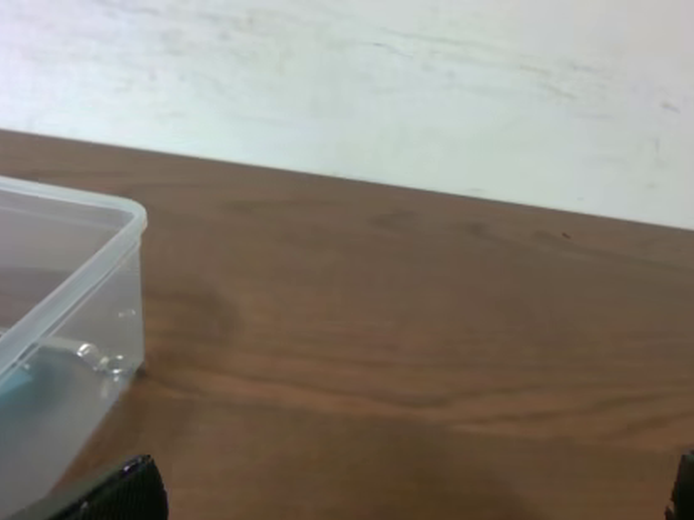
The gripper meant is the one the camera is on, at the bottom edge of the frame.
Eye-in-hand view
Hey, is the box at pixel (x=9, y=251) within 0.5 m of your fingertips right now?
yep
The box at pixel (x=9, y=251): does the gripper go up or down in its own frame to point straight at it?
down
